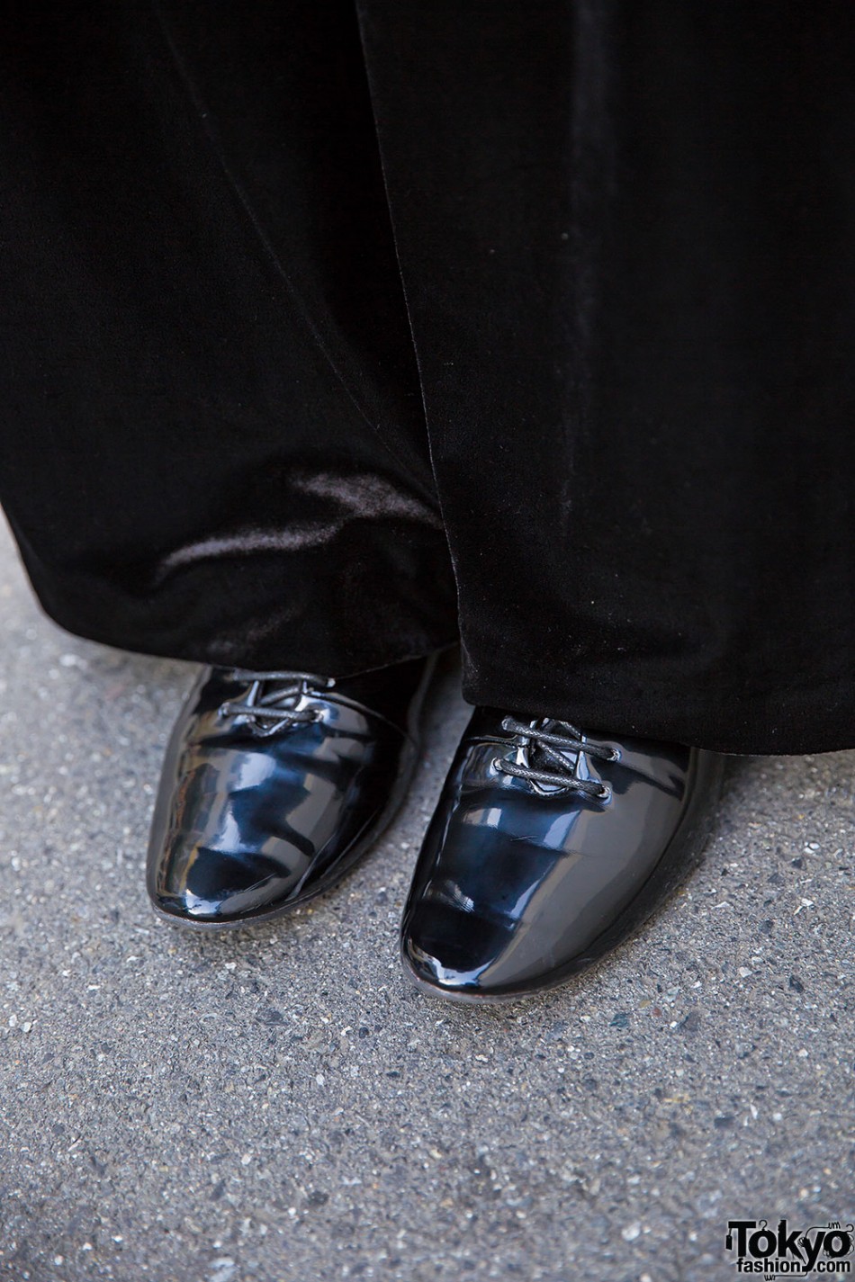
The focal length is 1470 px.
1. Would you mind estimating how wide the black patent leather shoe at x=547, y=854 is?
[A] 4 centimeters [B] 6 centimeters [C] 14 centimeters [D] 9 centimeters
[D] 9 centimeters
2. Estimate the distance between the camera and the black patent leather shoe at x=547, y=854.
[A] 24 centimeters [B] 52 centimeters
[B] 52 centimeters
